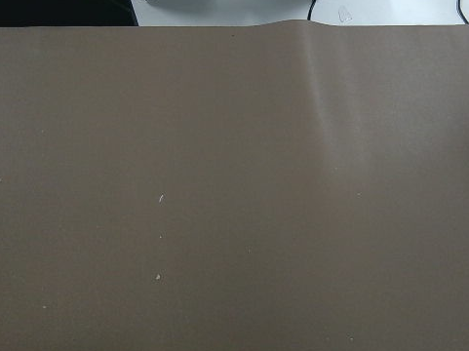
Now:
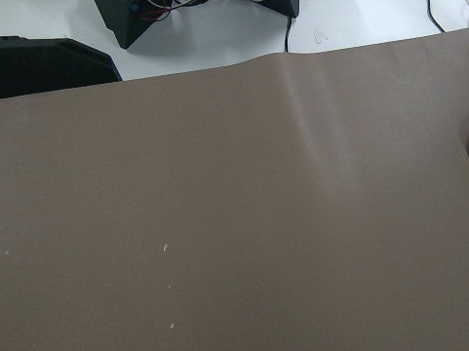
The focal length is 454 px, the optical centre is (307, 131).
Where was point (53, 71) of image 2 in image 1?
[70, 7]
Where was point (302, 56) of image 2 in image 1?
[325, 26]
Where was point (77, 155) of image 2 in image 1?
[83, 93]
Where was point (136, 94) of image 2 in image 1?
[152, 41]
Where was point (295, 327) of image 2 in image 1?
[284, 296]
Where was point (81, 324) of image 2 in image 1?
[65, 262]
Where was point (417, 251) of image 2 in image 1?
[419, 238]
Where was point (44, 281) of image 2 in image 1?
[33, 214]
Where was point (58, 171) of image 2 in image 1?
[62, 106]
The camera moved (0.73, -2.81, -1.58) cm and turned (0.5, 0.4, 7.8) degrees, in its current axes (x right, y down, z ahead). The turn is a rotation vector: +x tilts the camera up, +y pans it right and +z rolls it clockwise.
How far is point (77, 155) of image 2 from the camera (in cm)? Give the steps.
In image 1: (83, 93)
Lens distortion: small
With the camera's turn undone = (83, 93) rotated by (-0.5, -0.4, -7.8) degrees = (76, 128)
Shift in y = 128 - 155 = -27 px
Pixels from centre = 128 - 131 = -3 px
Depth = (focal length × move down - pixels from centre × move ahead) / shift = (454 × (-2.81) - (-3) × (-1.58)) / (-27) = (-1275.74 - 4.74) / (-27) = -1280.48 / (-27) = 47.4 cm
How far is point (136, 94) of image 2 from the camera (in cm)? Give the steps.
In image 1: (152, 41)
Lens distortion: small
With the camera's turn undone = (152, 41) rotated by (-0.5, -0.4, -7.8) degrees = (138, 67)
Shift in y = 67 - 94 = -27 px
Pixels from centre = 67 - 131 = -64 px
Depth = (focal length × move down - pixels from centre × move ahead) / shift = (454 × (-2.81) - (-64) × (-1.58)) / (-27) = (-1275.74 - 101.12) / (-27) = -1376.86 / (-27) = 51.0 cm
